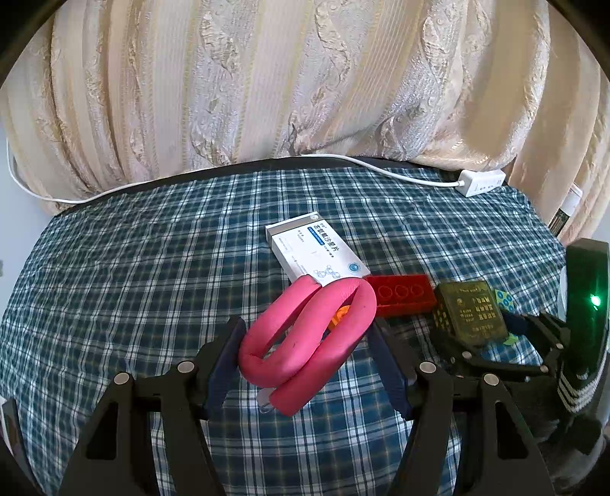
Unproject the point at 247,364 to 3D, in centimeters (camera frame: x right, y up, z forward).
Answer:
(-2.6, -4.6, 9.3)

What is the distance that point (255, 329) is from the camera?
10.6 centimetres

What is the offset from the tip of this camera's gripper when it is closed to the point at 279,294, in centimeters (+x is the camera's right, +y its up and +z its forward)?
(-2.4, 0.2, 8.0)

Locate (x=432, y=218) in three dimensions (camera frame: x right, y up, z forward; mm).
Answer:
(181, 57, 299)

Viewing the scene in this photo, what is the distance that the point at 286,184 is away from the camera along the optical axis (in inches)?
13.54

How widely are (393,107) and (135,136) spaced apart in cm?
43.7

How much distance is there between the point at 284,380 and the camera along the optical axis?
0.295ft

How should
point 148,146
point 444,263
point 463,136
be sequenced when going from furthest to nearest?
point 463,136 > point 148,146 > point 444,263

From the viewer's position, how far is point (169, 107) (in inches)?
10.57

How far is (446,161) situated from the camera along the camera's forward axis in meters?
0.359

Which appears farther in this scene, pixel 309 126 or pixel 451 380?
pixel 309 126

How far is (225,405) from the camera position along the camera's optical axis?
0.142 m

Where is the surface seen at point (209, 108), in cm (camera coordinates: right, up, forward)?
(-15.4, 24.0, 29.5)

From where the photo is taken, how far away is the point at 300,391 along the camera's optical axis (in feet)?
0.290

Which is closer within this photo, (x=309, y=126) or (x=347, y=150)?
(x=309, y=126)

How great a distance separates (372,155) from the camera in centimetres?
39.2

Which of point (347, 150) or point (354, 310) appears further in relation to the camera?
point (347, 150)

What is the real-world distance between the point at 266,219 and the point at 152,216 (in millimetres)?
183

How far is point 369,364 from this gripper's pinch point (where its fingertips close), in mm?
80

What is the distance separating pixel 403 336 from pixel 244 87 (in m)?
0.391

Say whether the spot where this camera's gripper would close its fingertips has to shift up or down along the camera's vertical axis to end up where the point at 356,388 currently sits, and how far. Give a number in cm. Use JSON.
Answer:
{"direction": "down", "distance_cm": 6.3}

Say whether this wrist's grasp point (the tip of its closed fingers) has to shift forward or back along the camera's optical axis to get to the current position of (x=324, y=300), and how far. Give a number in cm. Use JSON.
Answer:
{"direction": "back", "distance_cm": 2.2}

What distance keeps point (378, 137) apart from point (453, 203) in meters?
0.169

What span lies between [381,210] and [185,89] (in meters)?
0.348

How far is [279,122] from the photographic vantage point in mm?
337

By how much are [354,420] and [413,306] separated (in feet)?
0.344

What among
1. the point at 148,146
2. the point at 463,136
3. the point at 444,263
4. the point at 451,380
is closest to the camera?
the point at 451,380
